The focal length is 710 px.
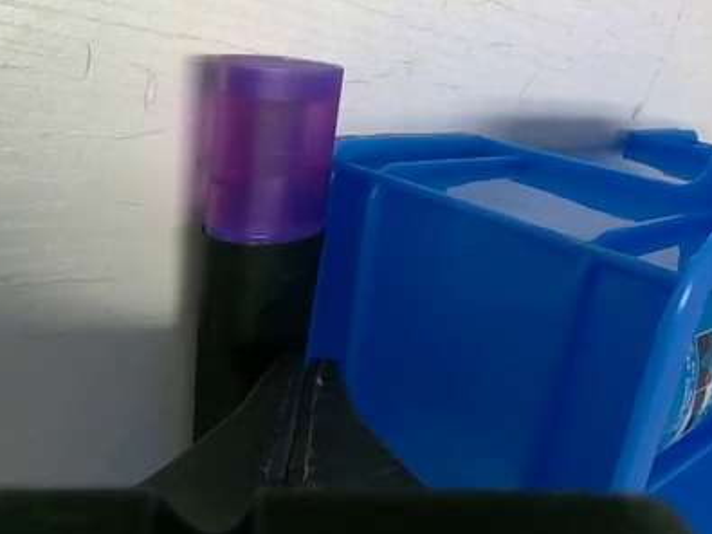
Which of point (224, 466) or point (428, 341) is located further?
point (428, 341)

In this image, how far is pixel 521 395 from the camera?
12.2cm

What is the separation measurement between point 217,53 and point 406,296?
0.059 meters

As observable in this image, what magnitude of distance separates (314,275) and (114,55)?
0.057 meters

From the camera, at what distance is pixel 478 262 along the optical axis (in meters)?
0.127

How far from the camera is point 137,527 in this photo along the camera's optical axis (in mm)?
38

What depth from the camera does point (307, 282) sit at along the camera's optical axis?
0.146 m

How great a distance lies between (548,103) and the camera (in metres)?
0.209

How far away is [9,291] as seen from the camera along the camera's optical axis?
0.390ft

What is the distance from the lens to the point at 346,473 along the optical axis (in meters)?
0.084

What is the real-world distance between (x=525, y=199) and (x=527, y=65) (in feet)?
0.230

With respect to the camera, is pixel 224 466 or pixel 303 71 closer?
pixel 224 466

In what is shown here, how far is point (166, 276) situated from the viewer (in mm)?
140

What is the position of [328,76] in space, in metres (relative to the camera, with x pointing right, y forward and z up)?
(-0.005, 0.134, 0.036)

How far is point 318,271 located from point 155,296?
37 millimetres

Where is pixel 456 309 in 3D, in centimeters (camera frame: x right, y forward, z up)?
(1.9, 13.2, -0.8)

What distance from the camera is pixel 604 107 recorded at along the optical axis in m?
0.231

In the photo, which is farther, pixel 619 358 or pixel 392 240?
pixel 392 240

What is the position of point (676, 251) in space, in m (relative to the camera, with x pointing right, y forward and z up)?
(0.049, 0.110, 0.002)

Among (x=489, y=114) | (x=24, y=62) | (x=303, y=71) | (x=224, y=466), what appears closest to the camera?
(x=224, y=466)

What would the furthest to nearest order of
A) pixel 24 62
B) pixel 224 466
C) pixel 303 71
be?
pixel 303 71, pixel 24 62, pixel 224 466

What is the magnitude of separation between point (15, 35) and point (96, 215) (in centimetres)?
3.3

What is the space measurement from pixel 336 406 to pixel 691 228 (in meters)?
0.072
